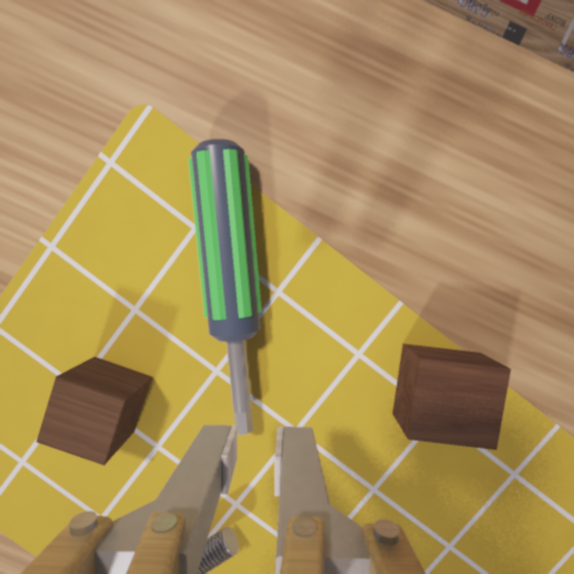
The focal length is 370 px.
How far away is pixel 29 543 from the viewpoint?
0.583 feet

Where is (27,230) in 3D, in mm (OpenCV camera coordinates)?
(-116, -25, 164)

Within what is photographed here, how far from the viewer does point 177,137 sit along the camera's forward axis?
159mm

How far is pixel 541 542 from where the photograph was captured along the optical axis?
173 mm

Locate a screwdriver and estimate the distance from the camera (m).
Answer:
(228, 258), 0.141 m

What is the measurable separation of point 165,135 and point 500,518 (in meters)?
0.233

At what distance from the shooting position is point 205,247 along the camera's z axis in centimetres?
14.3

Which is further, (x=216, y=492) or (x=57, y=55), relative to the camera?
(x=57, y=55)

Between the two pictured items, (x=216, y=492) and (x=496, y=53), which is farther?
(x=496, y=53)

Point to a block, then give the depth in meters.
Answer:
[93, 409], 0.141 meters

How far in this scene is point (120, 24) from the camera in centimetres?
15.5

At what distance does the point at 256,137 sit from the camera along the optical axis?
0.159 meters

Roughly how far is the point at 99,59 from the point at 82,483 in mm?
192

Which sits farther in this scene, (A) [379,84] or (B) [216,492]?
(A) [379,84]

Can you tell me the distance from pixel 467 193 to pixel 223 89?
0.115m

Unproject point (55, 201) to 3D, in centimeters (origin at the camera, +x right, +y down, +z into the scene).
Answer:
(-10.3, -3.8, 16.3)

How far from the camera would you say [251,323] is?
5.79 inches

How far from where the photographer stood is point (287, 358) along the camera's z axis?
6.58 inches

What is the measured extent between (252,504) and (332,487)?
0.128 ft
